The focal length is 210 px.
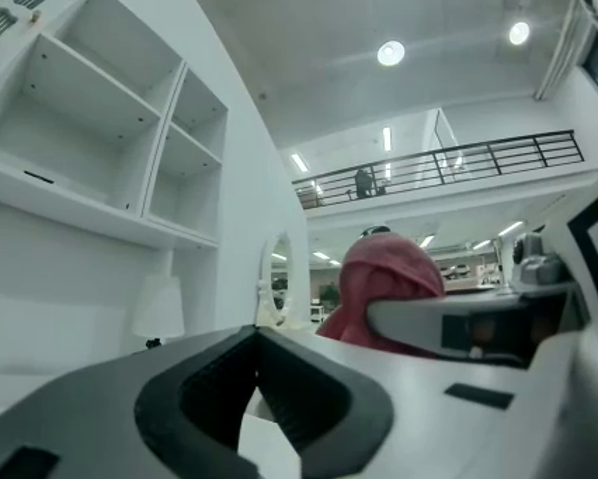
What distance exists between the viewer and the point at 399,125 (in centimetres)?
458.2

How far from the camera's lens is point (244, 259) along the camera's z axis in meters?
1.236

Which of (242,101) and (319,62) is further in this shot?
(319,62)

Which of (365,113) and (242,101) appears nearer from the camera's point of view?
(242,101)

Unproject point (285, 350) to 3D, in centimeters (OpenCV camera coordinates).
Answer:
(-0.4, 4.8, 8.7)

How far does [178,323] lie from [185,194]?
0.493m

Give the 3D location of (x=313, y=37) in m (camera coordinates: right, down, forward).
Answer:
(0.501, -3.968, 3.203)

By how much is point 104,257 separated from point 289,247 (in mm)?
1392

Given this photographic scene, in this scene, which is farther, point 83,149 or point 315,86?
point 315,86

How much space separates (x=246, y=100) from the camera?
5.079ft

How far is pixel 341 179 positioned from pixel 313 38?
10.054 ft

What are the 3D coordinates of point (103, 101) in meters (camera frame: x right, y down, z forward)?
(-0.507, -0.369, 0.340)

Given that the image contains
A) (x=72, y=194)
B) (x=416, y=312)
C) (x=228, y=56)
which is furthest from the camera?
(x=228, y=56)

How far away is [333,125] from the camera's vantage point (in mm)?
4785

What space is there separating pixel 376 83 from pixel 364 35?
107.7 centimetres

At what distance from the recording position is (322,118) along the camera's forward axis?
4711mm

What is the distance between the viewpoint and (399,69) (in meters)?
3.616

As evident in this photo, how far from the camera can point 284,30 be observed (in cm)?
301.6

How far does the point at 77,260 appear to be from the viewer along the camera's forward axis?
0.405 m

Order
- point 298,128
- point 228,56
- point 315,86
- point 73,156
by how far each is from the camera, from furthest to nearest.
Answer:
1. point 298,128
2. point 315,86
3. point 228,56
4. point 73,156

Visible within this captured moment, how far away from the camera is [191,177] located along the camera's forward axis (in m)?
0.754

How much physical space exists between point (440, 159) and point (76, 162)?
554.7 centimetres

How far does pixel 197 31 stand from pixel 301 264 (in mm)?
2209
